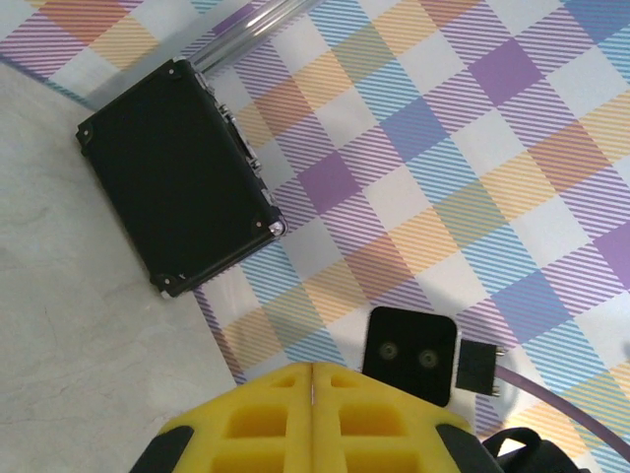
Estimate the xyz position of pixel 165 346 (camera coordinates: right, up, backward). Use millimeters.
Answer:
(-195, -147, -522)

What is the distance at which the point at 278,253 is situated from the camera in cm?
71.3

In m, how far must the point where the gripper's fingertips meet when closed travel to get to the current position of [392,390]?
0.024

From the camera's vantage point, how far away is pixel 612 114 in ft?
1.986

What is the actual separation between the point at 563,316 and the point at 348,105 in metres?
0.499

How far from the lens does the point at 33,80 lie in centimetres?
57.9

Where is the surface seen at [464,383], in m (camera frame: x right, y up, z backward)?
(0.068, -0.064, -0.169)

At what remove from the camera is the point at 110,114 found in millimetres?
564

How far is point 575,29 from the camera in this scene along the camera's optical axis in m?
0.631

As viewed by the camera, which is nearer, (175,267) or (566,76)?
(175,267)

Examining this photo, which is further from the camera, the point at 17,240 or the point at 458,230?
the point at 458,230

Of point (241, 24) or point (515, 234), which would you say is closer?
point (515, 234)

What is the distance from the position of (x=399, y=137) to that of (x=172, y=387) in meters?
0.531

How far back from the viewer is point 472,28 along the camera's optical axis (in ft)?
2.194

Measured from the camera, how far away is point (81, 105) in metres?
0.665

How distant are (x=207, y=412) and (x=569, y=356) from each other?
682 mm

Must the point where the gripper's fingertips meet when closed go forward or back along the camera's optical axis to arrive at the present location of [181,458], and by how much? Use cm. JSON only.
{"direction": "back", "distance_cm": 3.8}

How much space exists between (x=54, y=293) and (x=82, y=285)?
4.1cm

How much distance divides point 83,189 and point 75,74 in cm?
25.4

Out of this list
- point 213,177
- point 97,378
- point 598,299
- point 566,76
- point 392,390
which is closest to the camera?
point 392,390

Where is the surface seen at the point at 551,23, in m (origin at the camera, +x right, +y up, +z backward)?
(0.406, 0.359, -0.640)

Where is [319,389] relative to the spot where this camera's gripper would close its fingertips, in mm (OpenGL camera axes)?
(1, 6, 17)

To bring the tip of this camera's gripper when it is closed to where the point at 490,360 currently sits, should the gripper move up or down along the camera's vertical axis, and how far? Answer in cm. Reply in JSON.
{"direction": "down", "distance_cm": 1.9}

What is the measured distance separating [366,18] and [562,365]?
2.227 ft

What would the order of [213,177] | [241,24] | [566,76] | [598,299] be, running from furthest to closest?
1. [241,24]
2. [566,76]
3. [598,299]
4. [213,177]

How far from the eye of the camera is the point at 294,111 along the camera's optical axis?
2.395 ft

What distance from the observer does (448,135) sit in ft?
2.170
